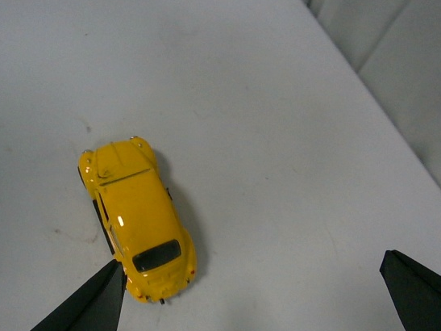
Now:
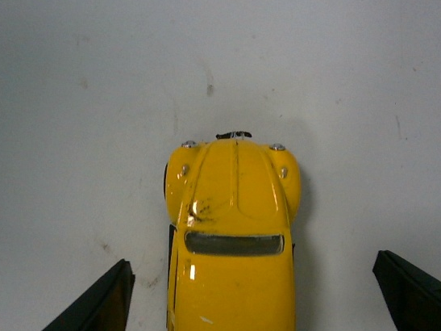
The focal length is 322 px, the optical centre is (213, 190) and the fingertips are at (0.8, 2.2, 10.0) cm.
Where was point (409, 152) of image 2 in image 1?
[208, 124]
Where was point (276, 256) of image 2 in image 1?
[147, 173]
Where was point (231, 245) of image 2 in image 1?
[124, 178]
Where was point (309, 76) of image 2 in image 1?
[140, 106]
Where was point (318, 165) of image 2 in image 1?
[164, 146]
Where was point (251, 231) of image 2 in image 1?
[133, 172]
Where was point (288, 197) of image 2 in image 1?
[147, 155]
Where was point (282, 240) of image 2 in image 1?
[151, 169]
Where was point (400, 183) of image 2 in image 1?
[209, 140]
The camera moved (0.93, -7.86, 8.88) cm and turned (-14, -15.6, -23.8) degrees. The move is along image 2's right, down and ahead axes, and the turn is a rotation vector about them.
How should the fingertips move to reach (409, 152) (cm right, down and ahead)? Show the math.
In image 1: (208, 124)
Lens distortion: small
Corrected for the turn = (208, 124) rotated by (14, 15.6, 23.8) degrees = (348, 56)
Parallax in y = 56 - 152 = -96 px
Pixels from centre = 56 - 190 = -134 px
Depth = (focal length * move down - pixels from centre * move ahead) / parallax = (322 * (-7.86) - (-134) * 8.88) / (-96) = (-2530.92 - (-1189.92)) / (-96) = -1341 / (-96) = 14.0 cm
Right of the camera = (x - centre x) * depth / focal length = (409 - 213) * 14.0 / 322 = 8.5 cm
Down from the camera = (y - centre y) * depth / focal length = (152 - 190) * 14.0 / 322 = -1.7 cm
From the fingertips = (right, down, depth) - fingertips = (8.5, -1.7, 14.0) - (0.8, 2.2, 10.0) = (7.7, -3.9, 4.0) cm
If I closed now, would that point be between the fingertips? no
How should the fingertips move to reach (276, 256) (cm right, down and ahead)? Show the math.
In image 1: (147, 173)
Lens distortion: small
Corrected for the turn = (147, 173) rotated by (14, 15.6, 23.8) degrees = (262, 86)
Parallax in y = 86 - 256 = -170 px
Pixels from centre = 86 - 190 = -104 px
Depth = (focal length * move down - pixels from centre * move ahead) / parallax = (322 * (-7.86) - (-104) * 8.88) / (-170) = (-2530.92 - (-923.52)) / (-170) = -1607.4 / (-170) = 9.5 cm
Right of the camera = (x - centre x) * depth / focal length = (276 - 213) * 9.5 / 322 = 1.9 cm
Down from the camera = (y - centre y) * depth / focal length = (256 - 190) * 9.5 / 322 = 1.9 cm
From the fingertips = (right, down, depth) - fingertips = (1.9, 1.9, 9.5) - (0.8, 2.2, 10.0) = (1.1, -0.3, -0.5) cm
If I closed now, would that point be between the fingertips? yes
